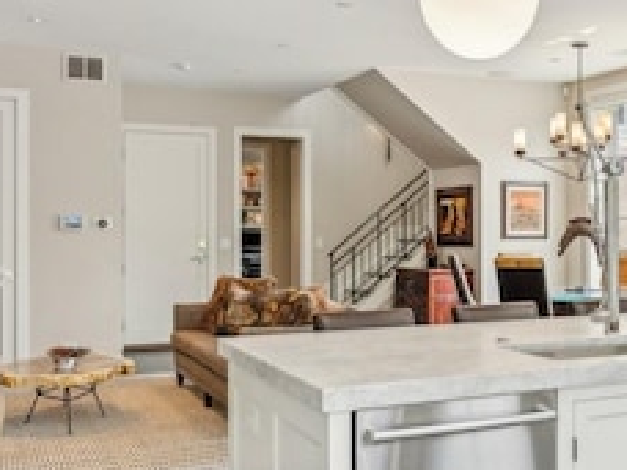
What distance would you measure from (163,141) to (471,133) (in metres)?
3.48

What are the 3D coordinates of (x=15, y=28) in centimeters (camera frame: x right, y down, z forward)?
(-225, -161, 758)

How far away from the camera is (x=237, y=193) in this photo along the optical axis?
10.7 meters

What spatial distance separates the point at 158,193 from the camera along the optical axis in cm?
1045

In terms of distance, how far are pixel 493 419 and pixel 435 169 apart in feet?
26.8

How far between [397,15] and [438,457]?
4.73 metres

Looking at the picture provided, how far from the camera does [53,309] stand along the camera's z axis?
329 inches

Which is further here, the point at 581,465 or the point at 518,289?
the point at 518,289

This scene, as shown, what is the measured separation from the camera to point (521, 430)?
8.05 feet

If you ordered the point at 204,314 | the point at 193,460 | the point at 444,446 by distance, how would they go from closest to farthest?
the point at 444,446, the point at 193,460, the point at 204,314

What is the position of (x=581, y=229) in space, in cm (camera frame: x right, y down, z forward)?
(106, -2, 344)

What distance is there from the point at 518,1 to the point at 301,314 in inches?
160

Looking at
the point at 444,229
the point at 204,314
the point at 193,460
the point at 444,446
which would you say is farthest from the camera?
the point at 444,229

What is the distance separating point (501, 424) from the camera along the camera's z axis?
2427 mm

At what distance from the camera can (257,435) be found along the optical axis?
2.92m

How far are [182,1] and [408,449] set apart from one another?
4809 mm

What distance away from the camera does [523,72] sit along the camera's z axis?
349 inches

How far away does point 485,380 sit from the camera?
2378mm

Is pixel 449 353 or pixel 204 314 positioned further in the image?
pixel 204 314

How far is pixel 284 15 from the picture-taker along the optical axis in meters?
6.73

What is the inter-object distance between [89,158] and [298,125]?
128 inches

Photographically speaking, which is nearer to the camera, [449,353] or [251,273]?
[449,353]

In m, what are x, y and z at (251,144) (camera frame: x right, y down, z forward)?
(-0.74, -1.18, 12.10)
